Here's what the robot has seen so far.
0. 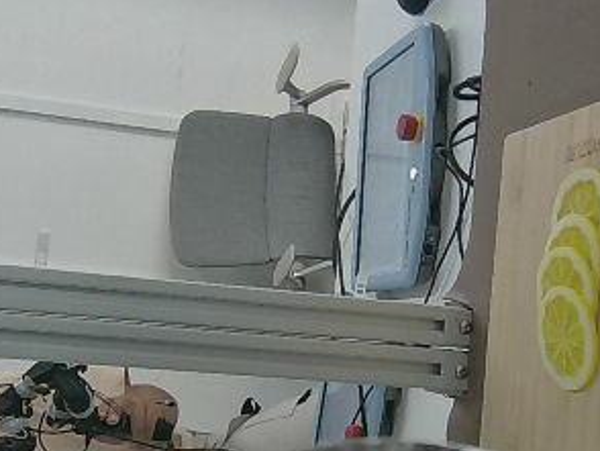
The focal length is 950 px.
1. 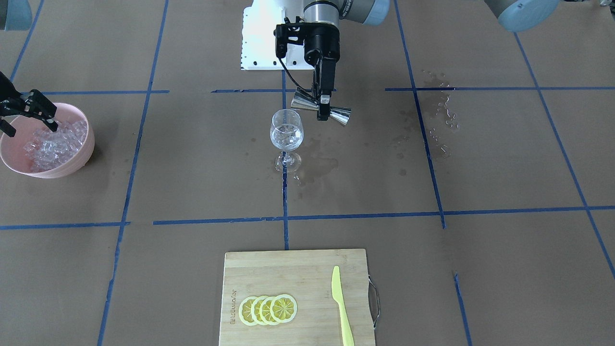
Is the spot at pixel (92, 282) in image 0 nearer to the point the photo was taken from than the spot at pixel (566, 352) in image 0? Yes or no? no
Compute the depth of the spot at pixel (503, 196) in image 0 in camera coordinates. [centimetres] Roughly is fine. 64
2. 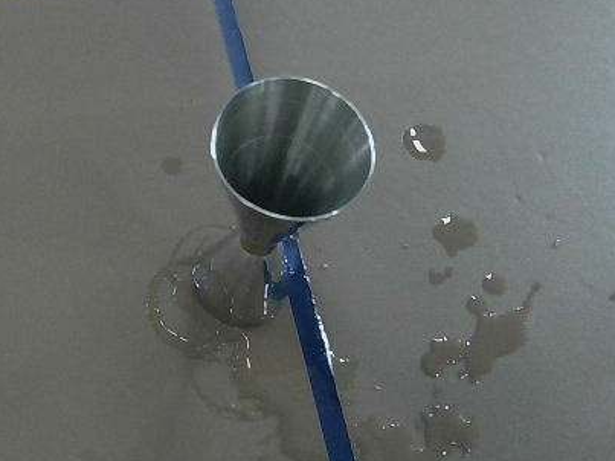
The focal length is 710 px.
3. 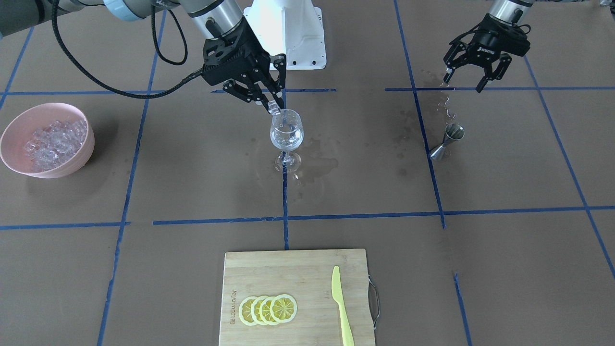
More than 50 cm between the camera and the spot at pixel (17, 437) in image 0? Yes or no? yes
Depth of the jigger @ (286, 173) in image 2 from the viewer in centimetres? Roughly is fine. 23
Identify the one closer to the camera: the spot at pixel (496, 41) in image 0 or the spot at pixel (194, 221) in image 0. spot at pixel (496, 41) in image 0
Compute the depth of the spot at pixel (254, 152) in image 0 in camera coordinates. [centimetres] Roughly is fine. 255
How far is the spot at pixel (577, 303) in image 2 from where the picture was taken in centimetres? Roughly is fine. 34
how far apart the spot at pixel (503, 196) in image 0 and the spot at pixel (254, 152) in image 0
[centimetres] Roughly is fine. 194
